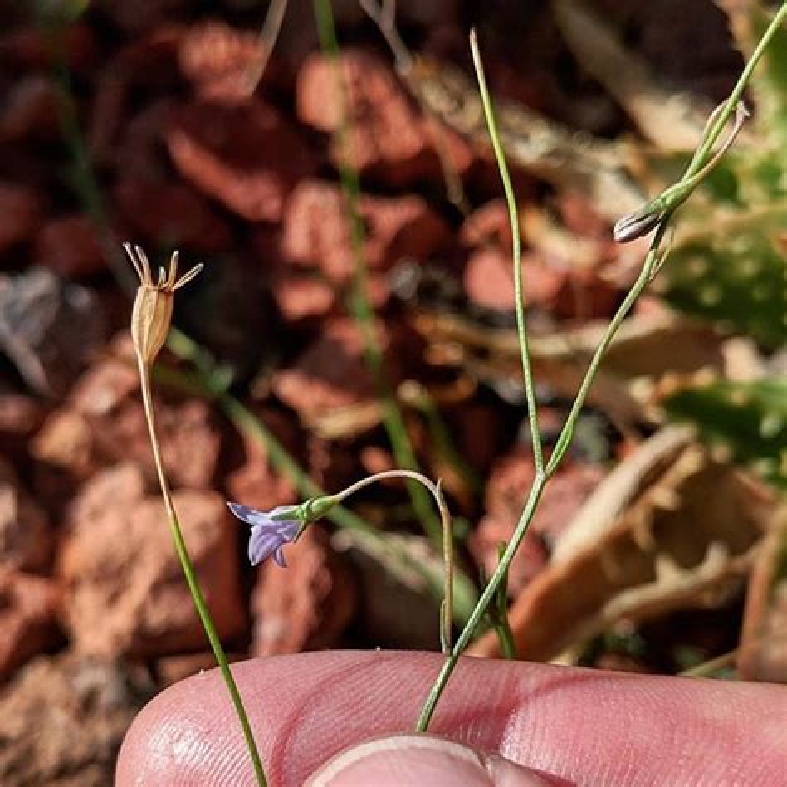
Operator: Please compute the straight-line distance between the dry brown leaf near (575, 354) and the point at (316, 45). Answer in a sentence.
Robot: The dry brown leaf near (575, 354) and the point at (316, 45) are 2.8 inches apart.
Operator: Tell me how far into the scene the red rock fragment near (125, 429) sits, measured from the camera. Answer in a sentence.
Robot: The z-distance from the camera to the red rock fragment near (125, 429) is 10.3 inches.
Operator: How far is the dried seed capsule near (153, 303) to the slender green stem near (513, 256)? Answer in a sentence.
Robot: The distance separating the dried seed capsule near (153, 303) and the slender green stem near (513, 256) is roughly 1.1 inches.
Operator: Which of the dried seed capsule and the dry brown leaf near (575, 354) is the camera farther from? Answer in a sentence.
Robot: Looking at the dried seed capsule and the dry brown leaf near (575, 354), the one further back is the dry brown leaf.
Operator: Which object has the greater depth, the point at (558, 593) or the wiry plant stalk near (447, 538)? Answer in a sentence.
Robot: When the point at (558, 593) and the wiry plant stalk near (447, 538) are compared by camera distance, the farther is the point at (558, 593).
